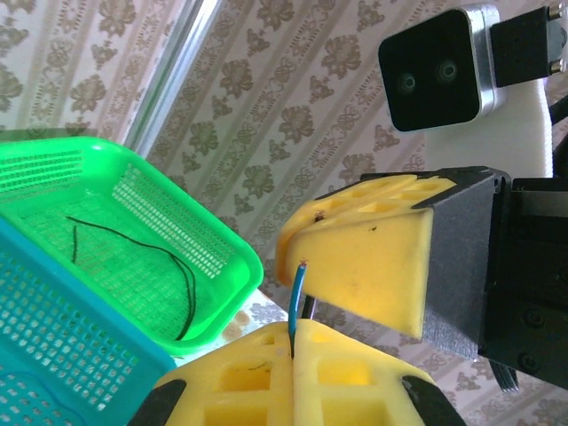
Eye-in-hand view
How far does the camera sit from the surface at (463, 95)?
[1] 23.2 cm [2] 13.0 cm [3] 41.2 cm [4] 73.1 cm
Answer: 2
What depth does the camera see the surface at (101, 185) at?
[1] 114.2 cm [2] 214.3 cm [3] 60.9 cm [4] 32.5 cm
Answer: 3
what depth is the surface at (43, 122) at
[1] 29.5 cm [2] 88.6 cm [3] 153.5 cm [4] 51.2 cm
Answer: 4
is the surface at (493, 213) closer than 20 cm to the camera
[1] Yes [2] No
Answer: 1
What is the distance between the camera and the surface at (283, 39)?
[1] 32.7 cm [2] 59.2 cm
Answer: 2
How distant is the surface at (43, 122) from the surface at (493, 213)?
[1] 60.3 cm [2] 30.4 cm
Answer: 1
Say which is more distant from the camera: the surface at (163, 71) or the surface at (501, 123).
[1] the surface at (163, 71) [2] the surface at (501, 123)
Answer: 1
